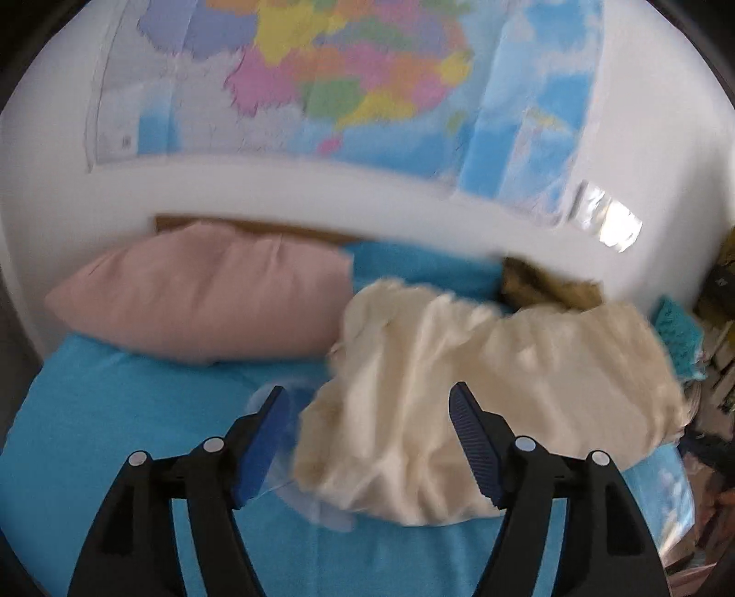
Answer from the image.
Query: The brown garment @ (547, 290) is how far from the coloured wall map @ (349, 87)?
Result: 43.0 centimetres.
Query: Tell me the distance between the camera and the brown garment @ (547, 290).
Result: 40.0 centimetres.
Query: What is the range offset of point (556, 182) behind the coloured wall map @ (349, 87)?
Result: 7.7 centimetres.
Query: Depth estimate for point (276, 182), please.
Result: 37.5 centimetres.
